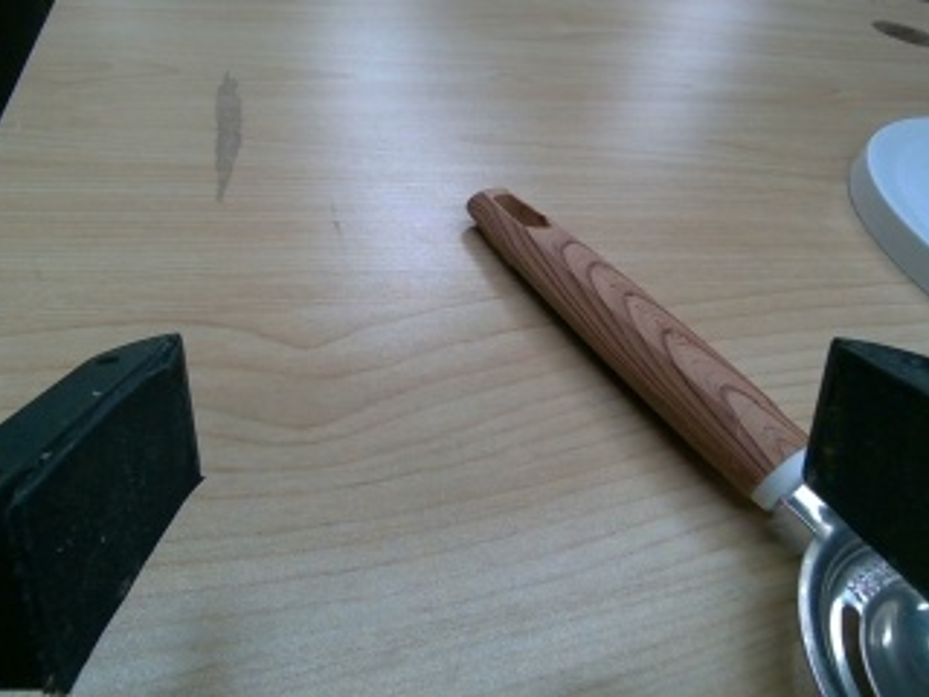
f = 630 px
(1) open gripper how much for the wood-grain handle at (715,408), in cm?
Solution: Around 1.9 cm
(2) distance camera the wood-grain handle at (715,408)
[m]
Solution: Around 0.141 m
